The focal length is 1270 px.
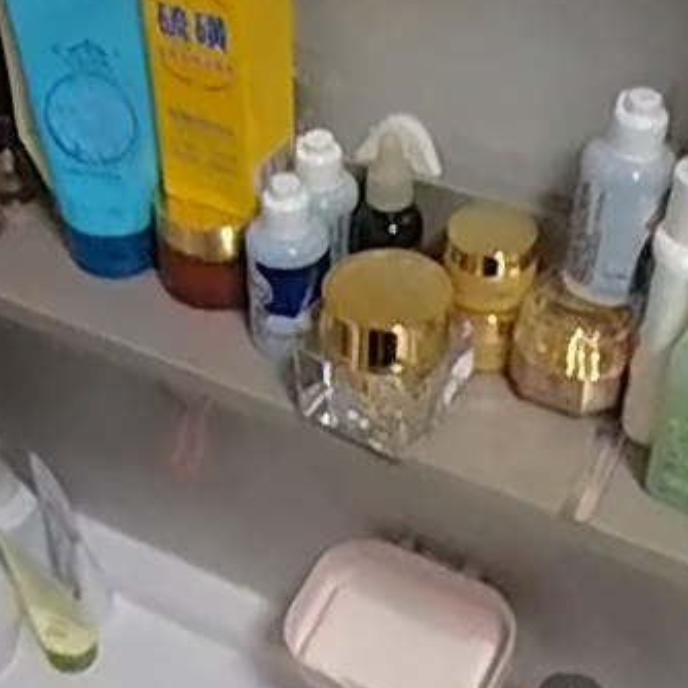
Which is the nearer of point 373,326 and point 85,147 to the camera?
point 373,326

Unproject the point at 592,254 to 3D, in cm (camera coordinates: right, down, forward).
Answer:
(10.2, -3.7, 52.5)

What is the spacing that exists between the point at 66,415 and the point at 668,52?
494mm

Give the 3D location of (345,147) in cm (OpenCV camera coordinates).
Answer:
(0.0, -9.4, 61.1)

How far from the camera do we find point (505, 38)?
23.57 inches

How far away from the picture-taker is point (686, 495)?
0.523 metres

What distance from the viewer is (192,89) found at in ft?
1.861

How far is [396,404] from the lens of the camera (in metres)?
0.556

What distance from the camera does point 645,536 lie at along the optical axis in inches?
20.85

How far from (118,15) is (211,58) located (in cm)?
5.7

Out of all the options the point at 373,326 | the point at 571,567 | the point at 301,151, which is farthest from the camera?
the point at 571,567

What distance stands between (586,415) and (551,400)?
17 mm

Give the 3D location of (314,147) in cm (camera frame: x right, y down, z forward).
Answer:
(-1.4, -9.1, 59.3)

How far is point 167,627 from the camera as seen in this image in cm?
97.3

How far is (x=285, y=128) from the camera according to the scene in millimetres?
599

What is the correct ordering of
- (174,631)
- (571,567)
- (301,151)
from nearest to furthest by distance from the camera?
(301,151) → (571,567) → (174,631)

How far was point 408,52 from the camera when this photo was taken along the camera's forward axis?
1.964 feet

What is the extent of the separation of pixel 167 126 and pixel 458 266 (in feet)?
0.500

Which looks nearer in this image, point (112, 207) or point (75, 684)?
point (112, 207)

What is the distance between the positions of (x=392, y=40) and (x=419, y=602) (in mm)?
372

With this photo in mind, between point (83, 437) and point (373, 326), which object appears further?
point (83, 437)

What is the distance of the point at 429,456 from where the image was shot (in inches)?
23.61

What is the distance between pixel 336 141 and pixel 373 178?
34 millimetres
